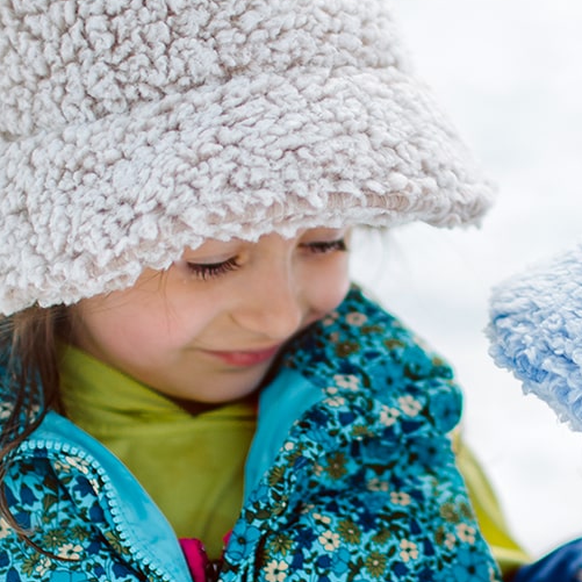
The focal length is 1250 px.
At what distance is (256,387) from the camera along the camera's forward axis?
1.33 metres

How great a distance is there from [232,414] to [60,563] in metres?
0.23

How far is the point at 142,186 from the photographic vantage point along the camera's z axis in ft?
3.38

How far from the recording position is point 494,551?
143cm

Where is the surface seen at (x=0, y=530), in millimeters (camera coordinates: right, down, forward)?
(-255, 209, 1184)

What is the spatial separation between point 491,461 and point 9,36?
1.51 metres

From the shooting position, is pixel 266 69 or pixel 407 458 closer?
pixel 266 69

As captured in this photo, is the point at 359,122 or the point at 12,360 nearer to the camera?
the point at 359,122

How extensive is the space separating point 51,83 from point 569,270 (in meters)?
0.47

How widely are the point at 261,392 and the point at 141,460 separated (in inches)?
5.3

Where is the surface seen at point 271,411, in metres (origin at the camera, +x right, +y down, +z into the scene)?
(-0.02, 0.12, 1.25)

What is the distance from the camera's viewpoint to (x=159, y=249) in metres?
1.05

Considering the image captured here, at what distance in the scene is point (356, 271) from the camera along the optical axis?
7.63 feet

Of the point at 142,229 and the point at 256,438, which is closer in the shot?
the point at 142,229

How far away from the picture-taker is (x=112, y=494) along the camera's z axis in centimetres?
117

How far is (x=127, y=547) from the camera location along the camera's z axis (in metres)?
1.17

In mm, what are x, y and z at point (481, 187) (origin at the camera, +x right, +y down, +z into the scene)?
(178, -96, 1164)

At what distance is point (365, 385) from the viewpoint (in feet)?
4.15

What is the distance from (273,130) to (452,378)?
41cm

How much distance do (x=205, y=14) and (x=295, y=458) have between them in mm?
428

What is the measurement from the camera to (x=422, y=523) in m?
1.27
